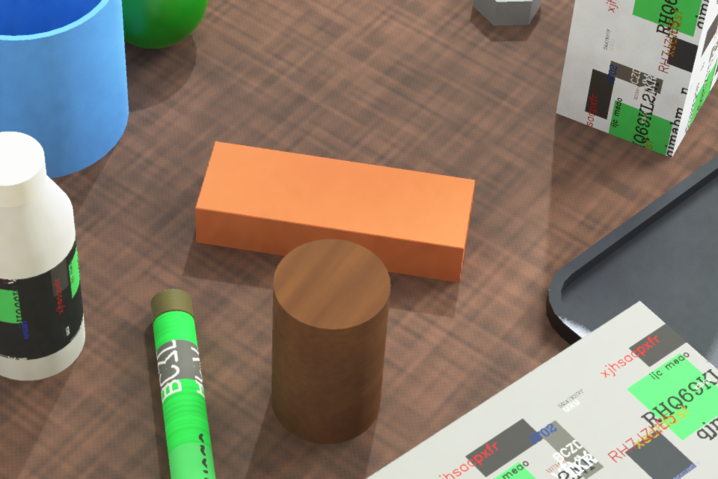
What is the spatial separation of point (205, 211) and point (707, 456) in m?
0.27

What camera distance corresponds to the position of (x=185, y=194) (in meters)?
0.93

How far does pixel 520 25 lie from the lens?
40.14 inches

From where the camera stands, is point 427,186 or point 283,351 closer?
point 283,351

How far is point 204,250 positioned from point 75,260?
3.77 inches

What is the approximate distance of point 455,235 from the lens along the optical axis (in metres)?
0.89

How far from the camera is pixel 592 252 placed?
0.90m

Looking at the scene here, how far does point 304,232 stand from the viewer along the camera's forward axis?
0.89 metres

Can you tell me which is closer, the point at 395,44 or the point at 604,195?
the point at 604,195

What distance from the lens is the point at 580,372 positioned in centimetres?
78.5

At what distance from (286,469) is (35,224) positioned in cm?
15.0

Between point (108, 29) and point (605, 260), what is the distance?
0.839 feet

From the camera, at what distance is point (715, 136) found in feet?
3.19

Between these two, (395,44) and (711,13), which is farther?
(395,44)

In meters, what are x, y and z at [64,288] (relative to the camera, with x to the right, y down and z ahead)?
(-0.125, 0.021, 0.822)

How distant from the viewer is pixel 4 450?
82.8 cm

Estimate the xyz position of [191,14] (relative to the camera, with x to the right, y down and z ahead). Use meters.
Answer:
(-0.084, -0.112, 0.968)
